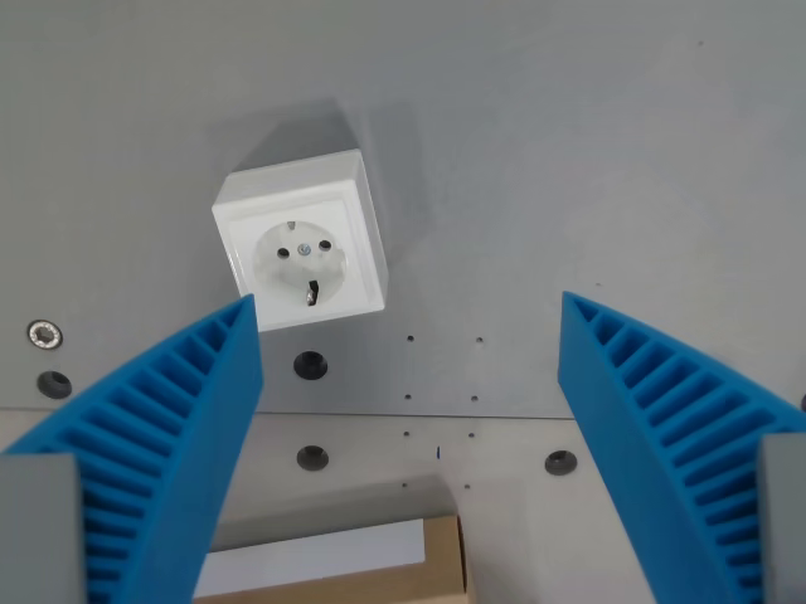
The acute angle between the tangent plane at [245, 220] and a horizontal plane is 7 degrees.
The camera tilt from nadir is 26 degrees.
